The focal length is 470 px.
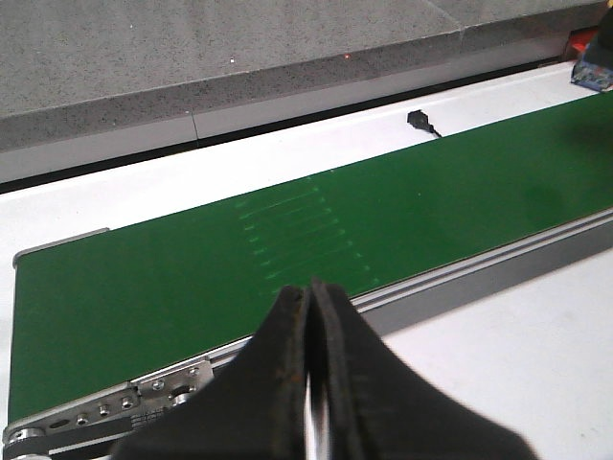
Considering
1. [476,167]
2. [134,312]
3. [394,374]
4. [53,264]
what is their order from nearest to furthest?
[394,374] → [134,312] → [53,264] → [476,167]

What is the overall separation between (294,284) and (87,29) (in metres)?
0.518

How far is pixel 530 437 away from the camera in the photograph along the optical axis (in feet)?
1.147

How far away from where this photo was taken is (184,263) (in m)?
0.390

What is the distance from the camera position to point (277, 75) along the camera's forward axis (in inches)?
22.71

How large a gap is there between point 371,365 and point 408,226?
0.337m

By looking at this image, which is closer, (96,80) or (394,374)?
(394,374)

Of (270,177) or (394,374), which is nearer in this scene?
(394,374)

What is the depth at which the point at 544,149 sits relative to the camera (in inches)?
18.83

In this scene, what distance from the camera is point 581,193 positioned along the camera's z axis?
43.1 cm

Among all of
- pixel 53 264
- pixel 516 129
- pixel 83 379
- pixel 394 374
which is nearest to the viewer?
pixel 394 374

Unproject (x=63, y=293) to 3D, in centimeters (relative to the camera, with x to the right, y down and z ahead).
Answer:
(-19.0, 6.6, 37.0)

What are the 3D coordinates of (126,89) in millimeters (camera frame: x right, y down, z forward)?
(-205, -135, 537)

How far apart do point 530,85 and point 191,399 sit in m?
0.752

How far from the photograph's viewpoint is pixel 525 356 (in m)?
0.394

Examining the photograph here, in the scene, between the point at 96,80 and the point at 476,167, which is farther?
the point at 96,80

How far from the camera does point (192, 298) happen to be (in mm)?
364

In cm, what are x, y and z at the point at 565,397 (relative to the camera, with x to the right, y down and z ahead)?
(20.1, 14.7, 36.9)

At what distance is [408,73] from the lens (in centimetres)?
65.9

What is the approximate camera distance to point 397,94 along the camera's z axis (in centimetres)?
68.2

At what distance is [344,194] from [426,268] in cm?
10.9

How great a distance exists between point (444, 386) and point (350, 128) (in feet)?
1.194

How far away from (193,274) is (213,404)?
1.062ft
